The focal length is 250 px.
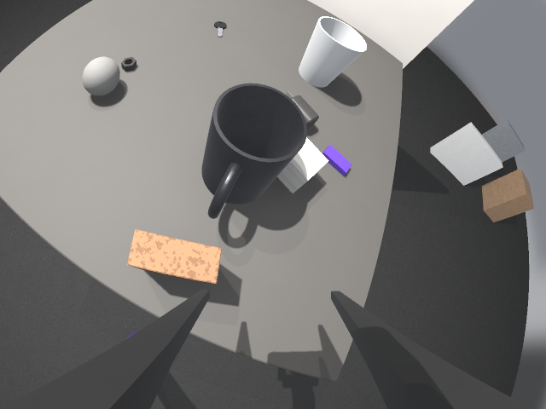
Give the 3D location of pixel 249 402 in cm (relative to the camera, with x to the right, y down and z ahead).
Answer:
(-11.1, 93.9, 92.7)

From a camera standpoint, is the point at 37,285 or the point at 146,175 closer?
the point at 146,175

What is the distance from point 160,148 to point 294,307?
23.1 cm

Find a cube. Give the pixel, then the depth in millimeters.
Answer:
(302, 166), 266 millimeters

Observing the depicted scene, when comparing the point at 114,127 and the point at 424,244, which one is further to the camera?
the point at 424,244

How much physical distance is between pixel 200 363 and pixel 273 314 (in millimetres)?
955

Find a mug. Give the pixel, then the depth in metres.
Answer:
(254, 133), 0.270 metres

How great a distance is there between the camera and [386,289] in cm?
136.6

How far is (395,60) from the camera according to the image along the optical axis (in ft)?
1.756

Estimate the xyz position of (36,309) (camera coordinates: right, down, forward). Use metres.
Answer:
(-1.093, 0.486, 0.716)

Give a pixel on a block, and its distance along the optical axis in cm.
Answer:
(337, 160), 32.7 cm

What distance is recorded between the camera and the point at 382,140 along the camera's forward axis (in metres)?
0.393

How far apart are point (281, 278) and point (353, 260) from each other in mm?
100

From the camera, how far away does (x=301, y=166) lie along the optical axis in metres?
0.265

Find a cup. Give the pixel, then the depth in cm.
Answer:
(330, 52), 30.1 cm

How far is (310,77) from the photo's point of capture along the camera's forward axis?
363 millimetres

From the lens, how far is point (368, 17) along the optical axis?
47.7cm

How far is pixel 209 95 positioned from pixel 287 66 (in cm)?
15.2

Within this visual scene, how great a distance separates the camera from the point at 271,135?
25.8 cm

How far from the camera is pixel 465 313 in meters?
1.580

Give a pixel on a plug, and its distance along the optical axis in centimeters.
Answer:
[305,110], 31.3 centimeters

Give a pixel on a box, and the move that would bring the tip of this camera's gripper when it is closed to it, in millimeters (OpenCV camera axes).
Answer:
(174, 257), offset (-68, -14, 31)
